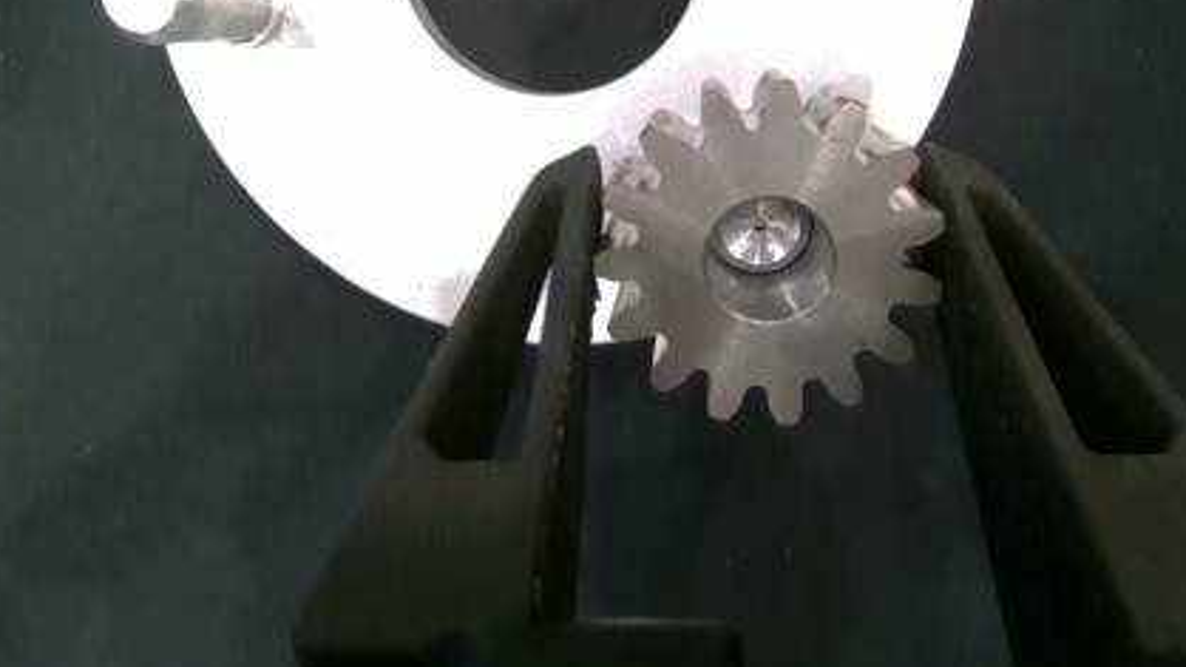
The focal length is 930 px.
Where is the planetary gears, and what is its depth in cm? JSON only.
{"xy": [767, 254], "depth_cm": 11.4}
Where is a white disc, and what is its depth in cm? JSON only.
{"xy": [322, 106], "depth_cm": 15.9}
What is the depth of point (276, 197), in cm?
16.2
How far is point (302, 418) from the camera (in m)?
0.18
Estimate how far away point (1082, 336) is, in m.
0.09
